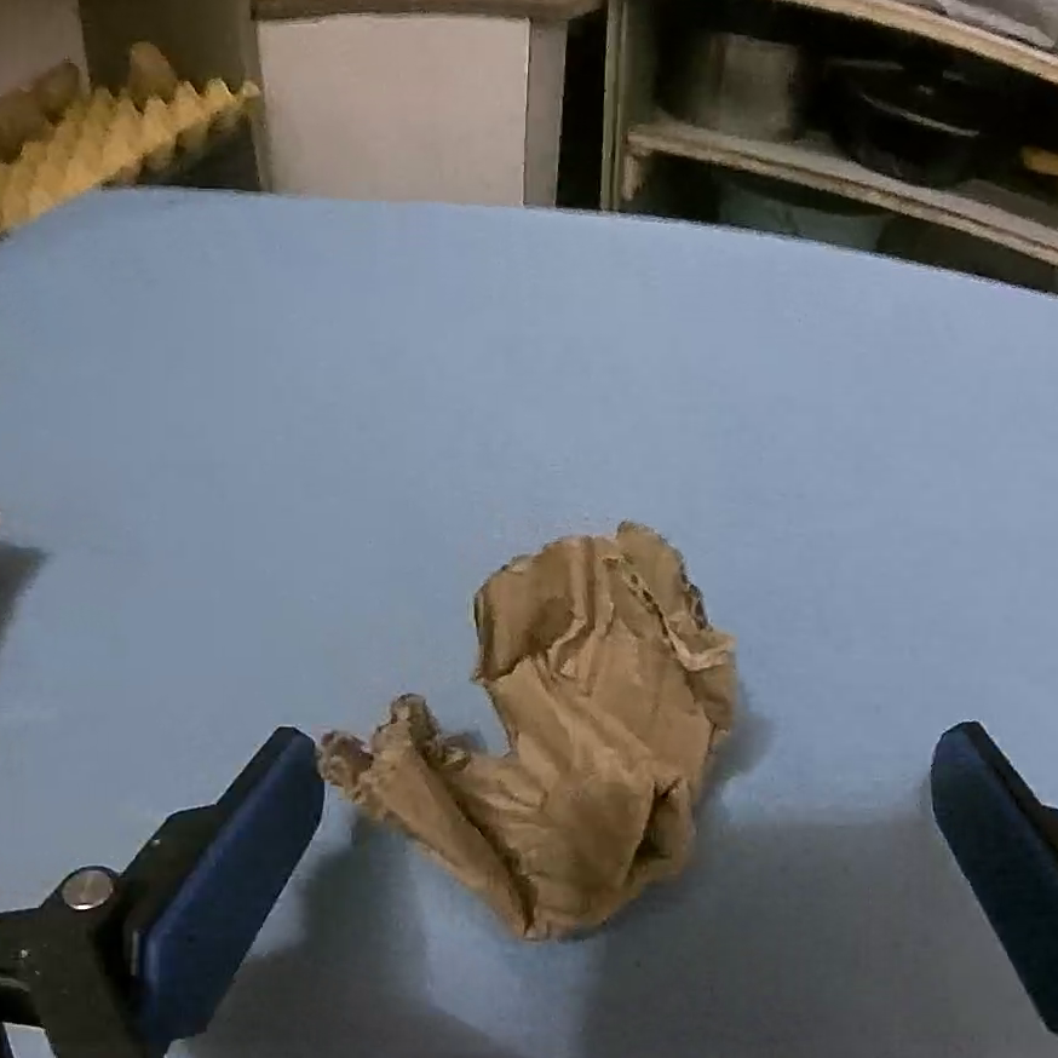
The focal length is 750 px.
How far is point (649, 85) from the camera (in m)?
0.709
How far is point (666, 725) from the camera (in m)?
0.104
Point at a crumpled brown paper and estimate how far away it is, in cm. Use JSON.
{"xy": [586, 737], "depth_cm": 10.0}
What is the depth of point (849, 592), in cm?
16.0
